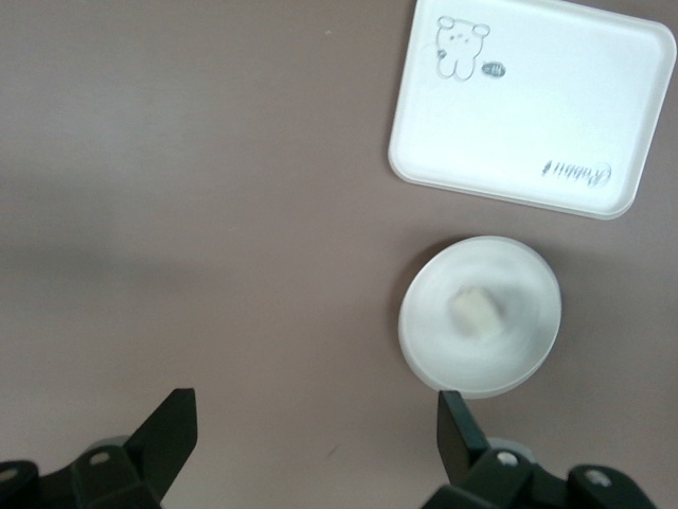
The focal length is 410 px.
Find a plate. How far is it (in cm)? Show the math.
Position in the image: (436, 339)
Edges: (420, 378), (541, 257)
Apparent span = √((541 − 420)² + (378 − 257)²) = 171 px
Real span ≈ 20.8 cm
Distance from the camera = focal length × real span / apparent span = 410 × 20.8 / 171 = 49.9 cm
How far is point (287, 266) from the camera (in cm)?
49.1
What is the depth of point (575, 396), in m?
0.548
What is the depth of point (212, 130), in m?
0.459
